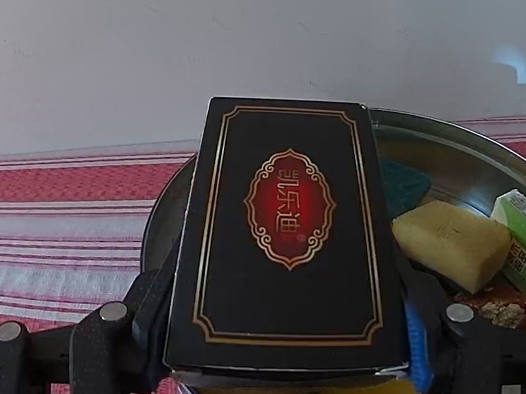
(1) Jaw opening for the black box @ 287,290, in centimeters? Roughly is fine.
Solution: That'd be about 5 centimeters.
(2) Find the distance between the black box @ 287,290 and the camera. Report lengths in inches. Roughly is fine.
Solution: It's about 3 inches away.
